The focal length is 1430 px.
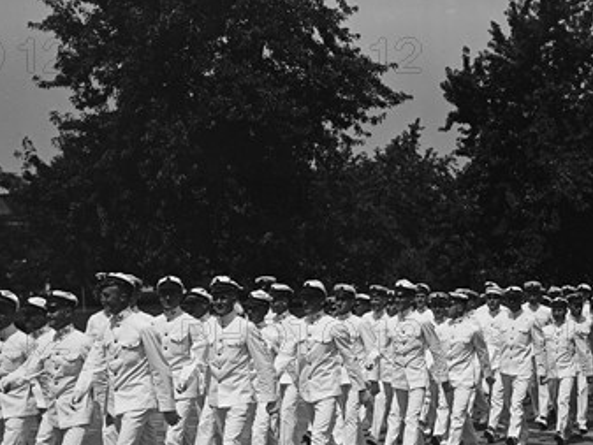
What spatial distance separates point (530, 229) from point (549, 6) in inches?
244

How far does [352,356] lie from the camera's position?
1423 cm

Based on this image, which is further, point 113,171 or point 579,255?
point 579,255

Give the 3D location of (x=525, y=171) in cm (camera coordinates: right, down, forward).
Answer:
(575, -129, 3590)

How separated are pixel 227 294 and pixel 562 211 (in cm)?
2311

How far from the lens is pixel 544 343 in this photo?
1797 cm

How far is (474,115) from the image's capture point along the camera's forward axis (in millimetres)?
36901

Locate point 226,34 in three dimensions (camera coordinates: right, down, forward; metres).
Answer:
(-1.35, -3.63, 27.84)

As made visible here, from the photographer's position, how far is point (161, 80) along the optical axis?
27641mm

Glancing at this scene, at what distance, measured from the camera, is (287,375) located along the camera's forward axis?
15.2 meters

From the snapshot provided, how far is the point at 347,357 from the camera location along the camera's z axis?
46.3ft

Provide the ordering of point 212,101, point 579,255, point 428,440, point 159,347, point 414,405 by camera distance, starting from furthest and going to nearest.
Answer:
point 579,255, point 212,101, point 428,440, point 414,405, point 159,347

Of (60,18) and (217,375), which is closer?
(217,375)

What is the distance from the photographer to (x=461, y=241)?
3665 centimetres

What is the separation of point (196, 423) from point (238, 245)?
1385cm

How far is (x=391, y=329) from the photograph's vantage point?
1630 cm

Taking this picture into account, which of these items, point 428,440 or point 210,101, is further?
point 210,101

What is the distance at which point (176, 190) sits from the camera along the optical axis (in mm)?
27242

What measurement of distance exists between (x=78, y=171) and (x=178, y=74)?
10.1ft

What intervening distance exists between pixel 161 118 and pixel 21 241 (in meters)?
15.2

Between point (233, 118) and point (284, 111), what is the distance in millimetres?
1006

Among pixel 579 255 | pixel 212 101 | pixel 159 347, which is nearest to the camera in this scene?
pixel 159 347

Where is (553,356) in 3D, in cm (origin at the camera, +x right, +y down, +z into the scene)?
(326, 170, 1806)
